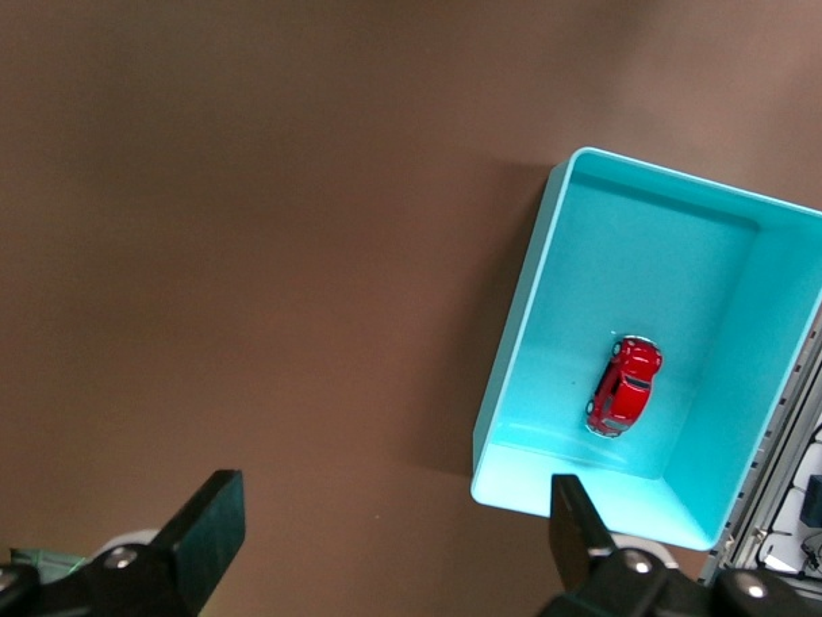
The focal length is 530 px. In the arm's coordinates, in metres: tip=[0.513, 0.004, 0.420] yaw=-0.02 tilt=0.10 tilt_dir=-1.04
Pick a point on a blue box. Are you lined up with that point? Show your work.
Blue box: at (713, 271)
Going straight down, the gripper lands at: (402, 287)
Error right in the image ≈ 0.294 m
Error up in the image ≈ 0.013 m
Image right, in the arm's axes = (cos(yaw), sin(yaw)) = (cos(-0.02), sin(-0.02)) = (1.000, -0.020)
Image up, in the arm's axes = (-sin(yaw), cos(yaw)) = (0.020, 1.000)
Move = error right × image right + error up × image up = 0.294 × (1.000, -0.020) + 0.013 × (0.020, 1.000) = (0.294, 0.007) m
Target = tip + move = (0.513, 0.004) + (0.294, 0.007) = (0.807, 0.011) m
Length of the move = √(0.294² + 0.007²) = 0.294 m
Lined up (within 0.02 m)? 0.294 ≥ 0.02, so no
